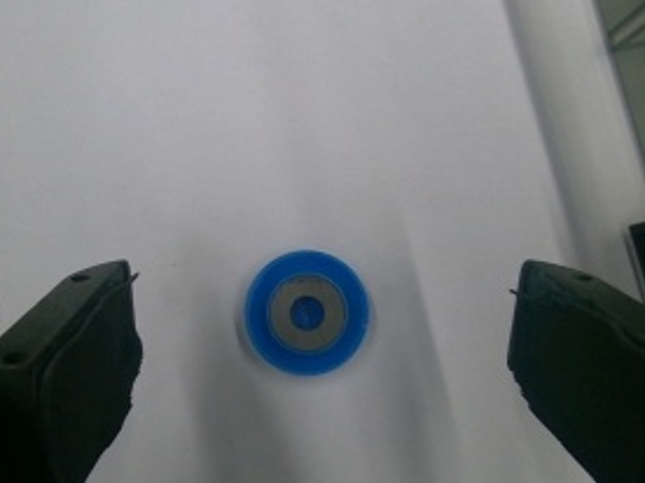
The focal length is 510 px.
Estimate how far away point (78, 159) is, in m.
0.130
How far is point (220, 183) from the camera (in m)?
0.129
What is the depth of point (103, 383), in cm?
8.1
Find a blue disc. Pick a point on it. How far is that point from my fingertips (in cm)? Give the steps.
Where the fingertips would meet: pixel (317, 286), depth ~ 11.2 cm
Blue disc: pixel (307, 311), depth ~ 12.1 cm
Ahead = object depth - fingertip depth = 12.1 - 11.2 = 0.9 cm
Right of the fingertips ~ -0.2 cm
Down from the fingertips ~ 0.7 cm
Distance = sqrt(ahead**2 + right**2 + down**2) = sqrt(0.9**2 + (-0.2)**2 + 0.7**2) = 1.2 cm
